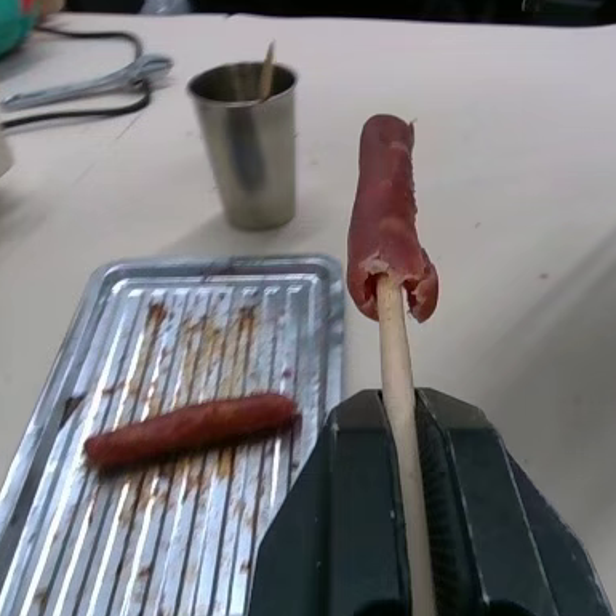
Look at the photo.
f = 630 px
10 centimetres wide hole, the steel cup at pixel [245, 141] pass or not yep
Which is closer to where the photo was taken from, the wooden skewer at pixel [394, 370] or the reddish-brown sausage at pixel [388, 205]? the wooden skewer
So how far is the steel cup at pixel [245, 141] from the reddish-brown sausage at pixel [388, 205]? 23.2 centimetres
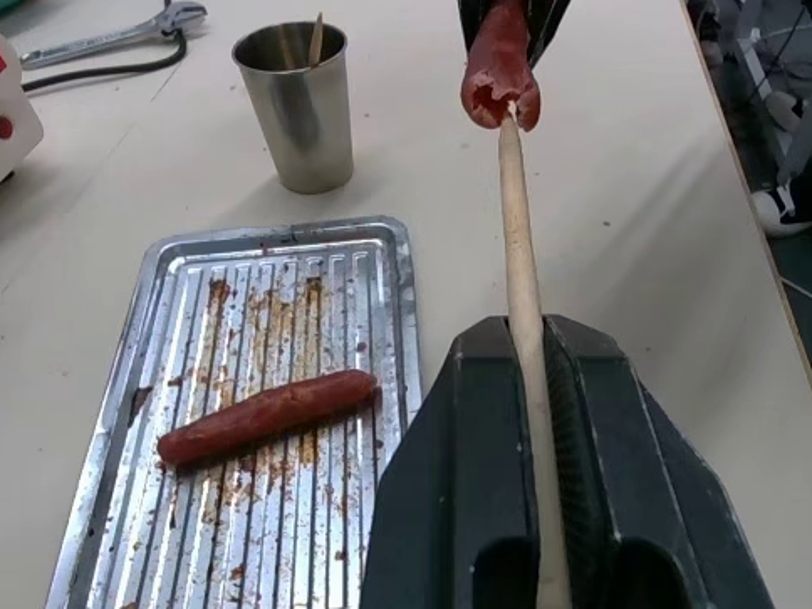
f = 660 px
Which is closer to where the photo was taken from, the wooden skewer at pixel [520, 277] or the steel cup at pixel [296, 103]? the wooden skewer
So how far is the steel cup at pixel [296, 103] from the wooden skewer at pixel [520, 277]? 28.1 centimetres
